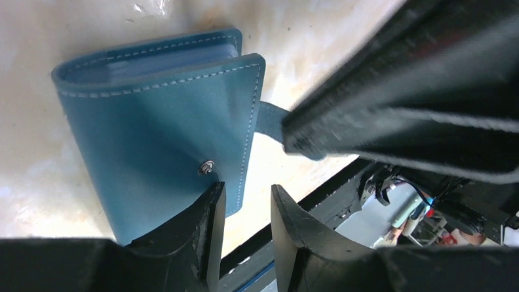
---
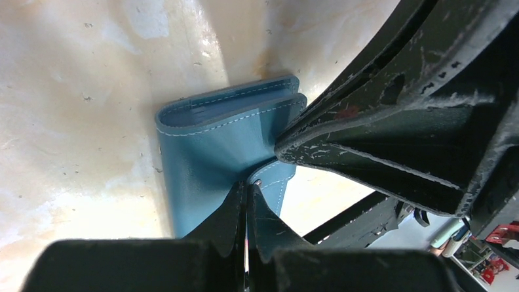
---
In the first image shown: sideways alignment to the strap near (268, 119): 12 millimeters to the right
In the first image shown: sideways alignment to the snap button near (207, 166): 18 millimeters to the left
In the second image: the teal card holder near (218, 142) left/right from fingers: 12 millimeters to the left
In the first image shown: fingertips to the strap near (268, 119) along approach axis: 26 millimeters
